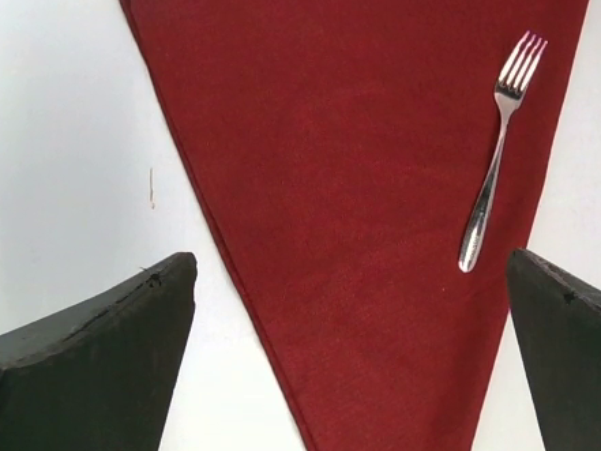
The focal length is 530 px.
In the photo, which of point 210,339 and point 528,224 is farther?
point 528,224

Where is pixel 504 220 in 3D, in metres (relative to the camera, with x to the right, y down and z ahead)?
(0.157, -0.004, 0.397)

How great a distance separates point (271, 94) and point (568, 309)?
0.963 ft

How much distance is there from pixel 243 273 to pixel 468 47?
24.6 cm

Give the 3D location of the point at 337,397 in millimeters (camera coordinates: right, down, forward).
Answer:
(25, 114, 358)

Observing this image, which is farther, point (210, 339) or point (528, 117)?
point (528, 117)

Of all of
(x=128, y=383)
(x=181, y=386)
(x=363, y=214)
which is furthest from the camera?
(x=363, y=214)

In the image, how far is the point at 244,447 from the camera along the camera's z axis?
1.129 feet

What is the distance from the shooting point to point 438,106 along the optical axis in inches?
15.51

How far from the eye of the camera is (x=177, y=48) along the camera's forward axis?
0.35 metres

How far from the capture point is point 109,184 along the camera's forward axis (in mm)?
339

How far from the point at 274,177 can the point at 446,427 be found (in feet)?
0.69

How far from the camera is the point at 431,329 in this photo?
37.7 cm

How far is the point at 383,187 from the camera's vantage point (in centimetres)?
37.9

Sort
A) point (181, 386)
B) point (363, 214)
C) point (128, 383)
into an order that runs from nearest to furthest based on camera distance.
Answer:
point (128, 383)
point (181, 386)
point (363, 214)

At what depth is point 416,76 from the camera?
39.2cm

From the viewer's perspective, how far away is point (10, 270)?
32.3cm

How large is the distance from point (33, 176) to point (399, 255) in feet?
0.78

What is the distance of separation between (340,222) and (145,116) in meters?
0.14

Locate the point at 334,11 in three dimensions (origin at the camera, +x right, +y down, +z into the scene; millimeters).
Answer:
(25, -156, 381)

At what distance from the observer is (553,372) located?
0.365ft

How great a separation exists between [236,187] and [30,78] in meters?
0.14

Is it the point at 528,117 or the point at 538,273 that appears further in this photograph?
the point at 528,117
